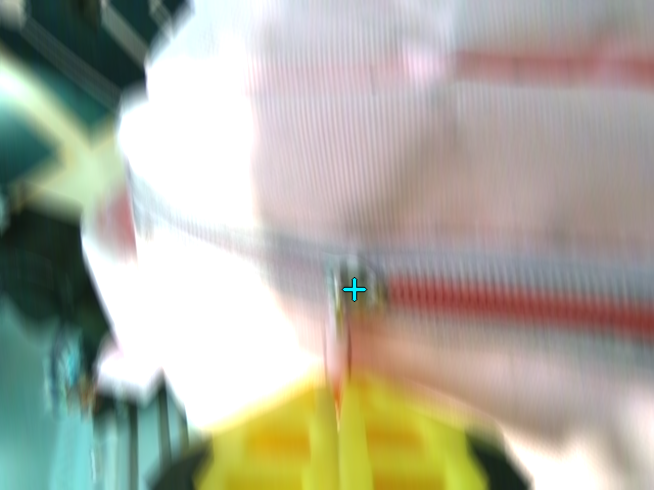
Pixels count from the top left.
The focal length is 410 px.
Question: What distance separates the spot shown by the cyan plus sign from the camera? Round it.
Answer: about 0.07m

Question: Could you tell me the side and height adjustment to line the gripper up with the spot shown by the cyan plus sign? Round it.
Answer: right by 0.00m; up by 0.03m

